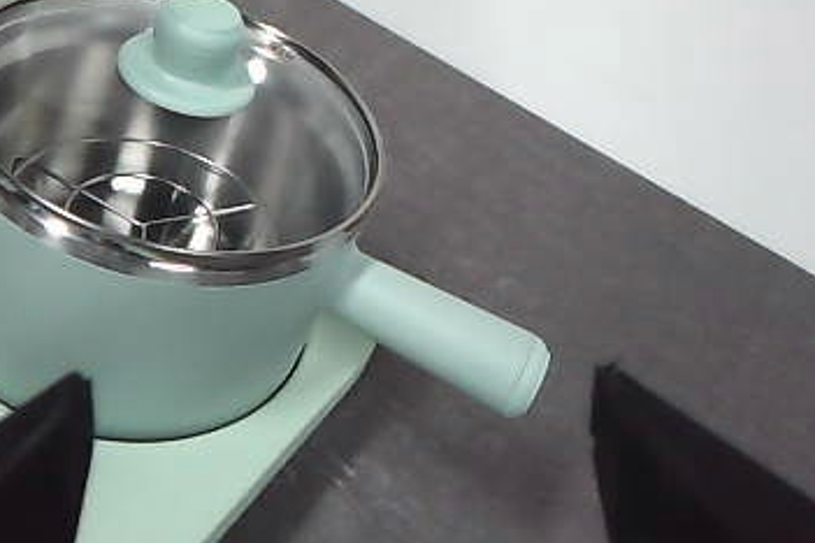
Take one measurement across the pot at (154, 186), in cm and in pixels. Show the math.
Physical span ≈ 14.8 cm
Edges: (235, 10), (235, 416)
Apparent span = 416 - 10 = 406 px
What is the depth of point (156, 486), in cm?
35.9
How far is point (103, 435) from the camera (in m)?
0.367
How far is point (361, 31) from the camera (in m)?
0.789
